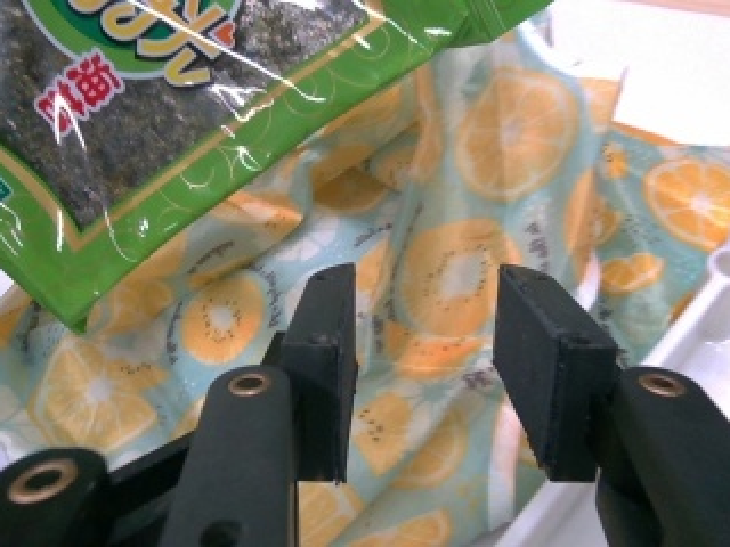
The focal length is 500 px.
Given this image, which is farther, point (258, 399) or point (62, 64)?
point (62, 64)

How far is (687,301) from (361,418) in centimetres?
13.1

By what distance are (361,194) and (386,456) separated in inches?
6.26

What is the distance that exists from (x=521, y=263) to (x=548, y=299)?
0.087 meters

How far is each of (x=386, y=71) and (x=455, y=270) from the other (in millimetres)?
75

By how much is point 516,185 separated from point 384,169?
0.322 feet

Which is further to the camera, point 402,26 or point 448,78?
point 448,78

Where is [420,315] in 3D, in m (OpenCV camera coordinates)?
(0.020, 0.015, 0.172)

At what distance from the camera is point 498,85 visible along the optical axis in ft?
0.609

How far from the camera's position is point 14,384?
187 mm

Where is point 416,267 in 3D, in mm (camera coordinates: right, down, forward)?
(19, -2, 178)

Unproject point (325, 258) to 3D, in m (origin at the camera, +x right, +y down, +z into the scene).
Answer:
(-0.020, -0.008, 0.254)

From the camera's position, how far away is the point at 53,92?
0.402 feet

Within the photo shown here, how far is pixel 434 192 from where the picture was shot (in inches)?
7.31

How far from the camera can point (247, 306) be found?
246 millimetres

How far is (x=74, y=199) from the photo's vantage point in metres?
0.127

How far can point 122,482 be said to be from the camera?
0.064m

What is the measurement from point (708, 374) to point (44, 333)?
0.840ft

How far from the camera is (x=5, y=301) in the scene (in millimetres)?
193

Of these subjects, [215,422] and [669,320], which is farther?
[669,320]

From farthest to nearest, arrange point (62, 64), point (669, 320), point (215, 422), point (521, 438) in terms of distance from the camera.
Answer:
point (669, 320) → point (521, 438) → point (62, 64) → point (215, 422)

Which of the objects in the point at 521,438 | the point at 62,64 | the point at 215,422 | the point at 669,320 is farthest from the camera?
the point at 669,320

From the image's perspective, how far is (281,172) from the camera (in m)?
0.266
